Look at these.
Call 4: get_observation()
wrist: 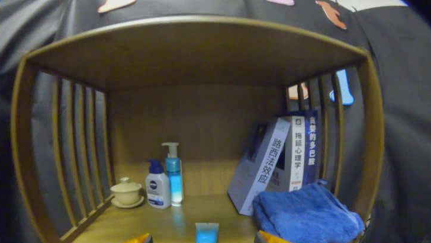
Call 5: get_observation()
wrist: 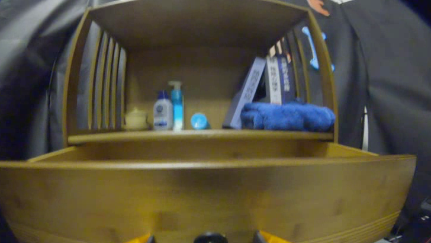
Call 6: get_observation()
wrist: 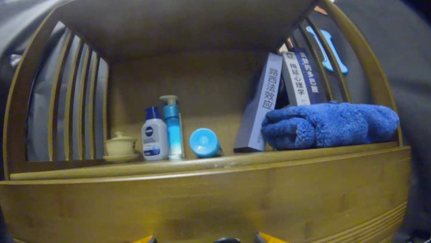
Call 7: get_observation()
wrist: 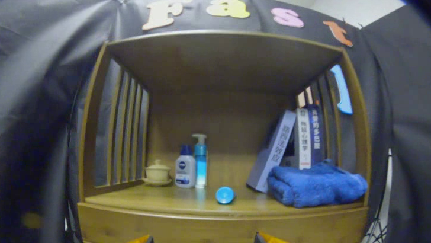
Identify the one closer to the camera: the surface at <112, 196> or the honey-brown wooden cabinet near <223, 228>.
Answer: honey-brown wooden cabinet near <223, 228>
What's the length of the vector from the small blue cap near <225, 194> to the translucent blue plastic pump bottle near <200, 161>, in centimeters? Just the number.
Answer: 26.8
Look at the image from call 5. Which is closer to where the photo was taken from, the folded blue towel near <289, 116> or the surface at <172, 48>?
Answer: folded blue towel near <289, 116>
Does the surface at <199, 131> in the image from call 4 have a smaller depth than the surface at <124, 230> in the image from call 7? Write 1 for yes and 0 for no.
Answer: 0
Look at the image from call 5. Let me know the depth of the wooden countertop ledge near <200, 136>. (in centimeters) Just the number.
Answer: 32.5
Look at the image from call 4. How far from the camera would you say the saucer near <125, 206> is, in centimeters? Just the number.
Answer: 41.2
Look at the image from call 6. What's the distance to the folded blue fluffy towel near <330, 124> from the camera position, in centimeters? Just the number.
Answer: 17.9
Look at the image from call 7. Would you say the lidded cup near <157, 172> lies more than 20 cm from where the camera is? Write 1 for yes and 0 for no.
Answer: 1
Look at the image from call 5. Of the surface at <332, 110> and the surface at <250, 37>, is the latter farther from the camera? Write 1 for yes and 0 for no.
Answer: 1
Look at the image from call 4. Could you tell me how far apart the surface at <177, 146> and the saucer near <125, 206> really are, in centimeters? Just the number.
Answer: 23.2
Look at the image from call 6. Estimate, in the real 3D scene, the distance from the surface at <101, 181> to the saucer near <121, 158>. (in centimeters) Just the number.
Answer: 29.8
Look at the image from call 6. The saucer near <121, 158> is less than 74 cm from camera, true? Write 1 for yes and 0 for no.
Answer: 1
